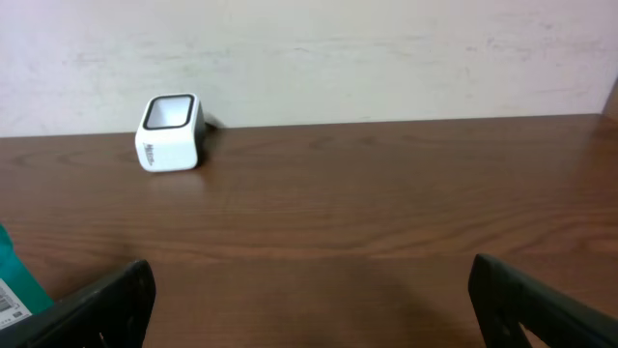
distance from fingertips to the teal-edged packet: 0.248 meters
